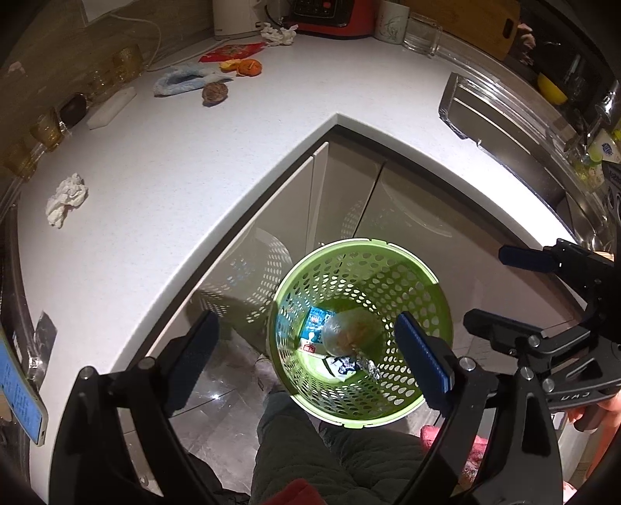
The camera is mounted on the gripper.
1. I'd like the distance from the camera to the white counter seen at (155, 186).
19.0 centimetres
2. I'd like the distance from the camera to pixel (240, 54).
33.1 centimetres
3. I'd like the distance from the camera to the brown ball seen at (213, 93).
23.2 centimetres
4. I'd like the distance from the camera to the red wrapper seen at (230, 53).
33.4 centimetres
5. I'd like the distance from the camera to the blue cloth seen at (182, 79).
27.9 centimetres
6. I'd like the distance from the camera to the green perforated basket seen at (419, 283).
34.8 centimetres
